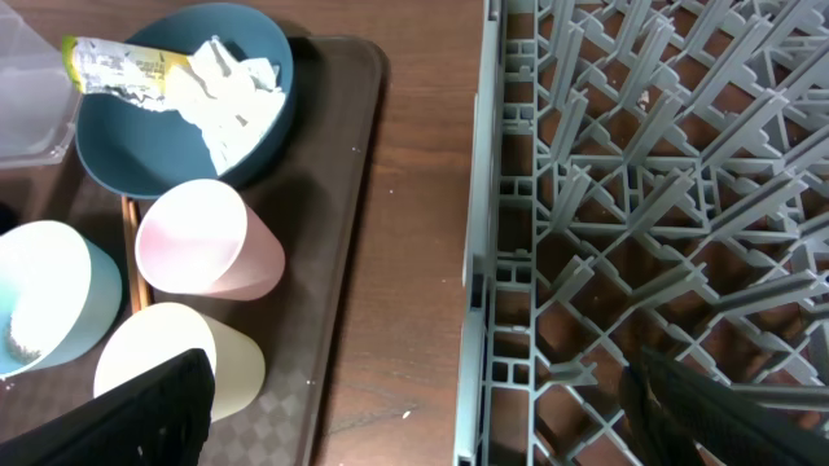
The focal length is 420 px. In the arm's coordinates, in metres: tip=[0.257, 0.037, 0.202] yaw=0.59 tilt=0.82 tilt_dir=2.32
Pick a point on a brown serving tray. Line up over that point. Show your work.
Brown serving tray: pixel (303, 194)
Where the gripper would land: (449, 393)
Offset right in the picture ~ -0.128 m
Offset up in the picture ~ 0.159 m
Picture right, in the arm's axes = (cos(yaw), sin(yaw)) = (cos(0.59), sin(0.59)) = (0.831, 0.556)
Picture up, in the arm's axes = (-sin(yaw), cos(yaw)) = (-0.556, 0.831)
Move = offset right * picture right + offset up * picture up = -0.128 * (0.831, 0.556) + 0.159 * (-0.556, 0.831) = (-0.195, 0.061) m
Target = tip + move = (0.257, 0.037) + (-0.195, 0.061) = (0.062, 0.098) m
Length of the move = sqrt((-0.195)**2 + 0.061**2) = 0.204 m
Already lined up (within 0.02 m)? 0.204 >= 0.02, so no
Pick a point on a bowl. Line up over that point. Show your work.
Bowl: pixel (58, 272)
Where the gripper would land: (449, 393)
Offset right in the picture ~ -0.337 m
Offset up in the picture ~ 0.094 m
Picture right, in the arm's axes = (cos(yaw), sin(yaw)) = (cos(0.59), sin(0.59)) = (0.831, 0.556)
Picture up, in the arm's axes = (-sin(yaw), cos(yaw)) = (-0.556, 0.831)
Move = offset right * picture right + offset up * picture up = -0.337 * (0.831, 0.556) + 0.094 * (-0.556, 0.831) = (-0.332, -0.109) m
Target = tip + move = (0.257, 0.037) + (-0.332, -0.109) = (-0.075, -0.072) m
Length of the move = sqrt((-0.332)**2 + (-0.109)**2) = 0.349 m
Already lined up (within 0.02 m)? 0.349 >= 0.02, so no
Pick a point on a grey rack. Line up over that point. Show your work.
Grey rack: pixel (649, 224)
Where the gripper would land: (449, 393)
Offset right in the picture ~ 0.130 m
Offset up in the picture ~ 0.107 m
Picture right, in the arm's axes = (cos(yaw), sin(yaw)) = (cos(0.59), sin(0.59)) = (0.831, 0.556)
Picture up, in the arm's axes = (-sin(yaw), cos(yaw)) = (-0.556, 0.831)
Move = offset right * picture right + offset up * picture up = 0.130 * (0.831, 0.556) + 0.107 * (-0.556, 0.831) = (0.049, 0.161) m
Target = tip + move = (0.257, 0.037) + (0.049, 0.161) = (0.306, 0.198) m
Length of the move = sqrt(0.049**2 + 0.161**2) = 0.168 m
Already lined up (within 0.02 m)? 0.168 >= 0.02, so no
